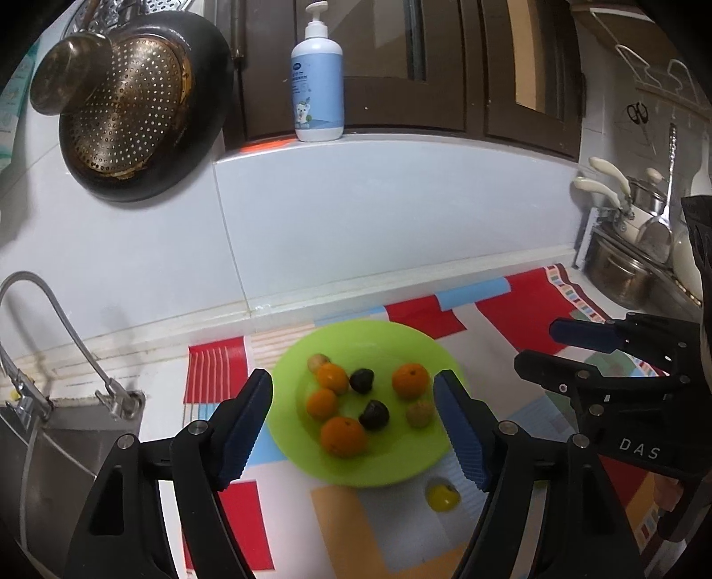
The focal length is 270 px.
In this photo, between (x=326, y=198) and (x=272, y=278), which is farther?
(x=272, y=278)

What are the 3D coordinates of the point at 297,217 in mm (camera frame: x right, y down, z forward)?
(-64, -100, 305)

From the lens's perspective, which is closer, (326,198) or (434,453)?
(434,453)

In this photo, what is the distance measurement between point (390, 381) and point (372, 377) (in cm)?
2.8

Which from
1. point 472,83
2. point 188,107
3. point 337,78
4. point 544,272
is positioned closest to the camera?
point 188,107

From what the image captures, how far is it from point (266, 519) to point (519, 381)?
32.1 centimetres

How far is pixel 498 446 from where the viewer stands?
66mm

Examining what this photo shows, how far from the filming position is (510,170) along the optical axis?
13.39 inches

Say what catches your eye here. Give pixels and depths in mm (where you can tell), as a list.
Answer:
- pump bottle [317, 84]: 223 mm
- steel sink [58, 445]
- lime-green plate [400, 467]: 208 mm
- perforated strainer [129, 106]

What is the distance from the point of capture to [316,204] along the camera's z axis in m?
0.302

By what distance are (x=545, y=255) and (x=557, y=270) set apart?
46 millimetres

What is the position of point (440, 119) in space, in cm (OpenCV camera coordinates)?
(13.4, -27.9, 33.4)

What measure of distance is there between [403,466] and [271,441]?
0.135 meters

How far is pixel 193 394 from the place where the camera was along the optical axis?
0.278 metres

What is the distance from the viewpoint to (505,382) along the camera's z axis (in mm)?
289

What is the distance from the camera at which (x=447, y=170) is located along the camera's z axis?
12.53 inches

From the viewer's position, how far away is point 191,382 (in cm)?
28.9

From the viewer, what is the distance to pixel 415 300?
401mm
